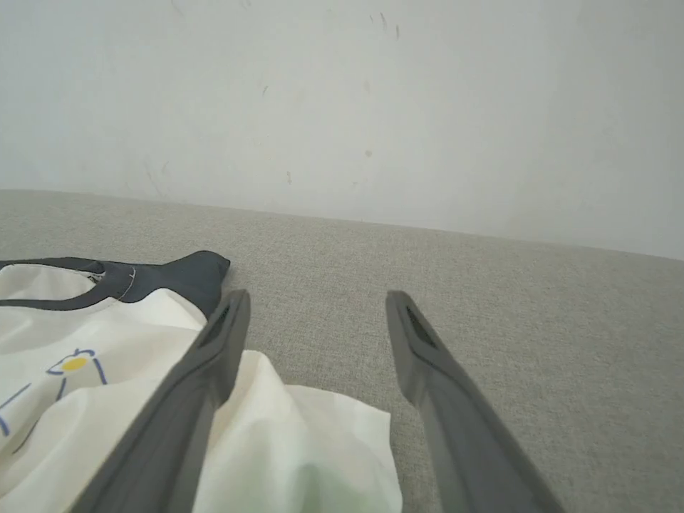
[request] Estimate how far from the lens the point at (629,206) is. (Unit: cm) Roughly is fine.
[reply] Roughly 49cm from the viewpoint.
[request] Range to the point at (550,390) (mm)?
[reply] The point at (550,390) sits about 209mm away.
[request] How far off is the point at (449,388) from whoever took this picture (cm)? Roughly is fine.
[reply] The depth is 8cm.
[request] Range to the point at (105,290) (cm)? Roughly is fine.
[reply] 24cm or so.
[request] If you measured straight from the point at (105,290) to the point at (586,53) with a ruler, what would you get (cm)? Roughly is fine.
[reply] About 54cm apart.
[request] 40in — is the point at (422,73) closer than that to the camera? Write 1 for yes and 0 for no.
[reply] 1
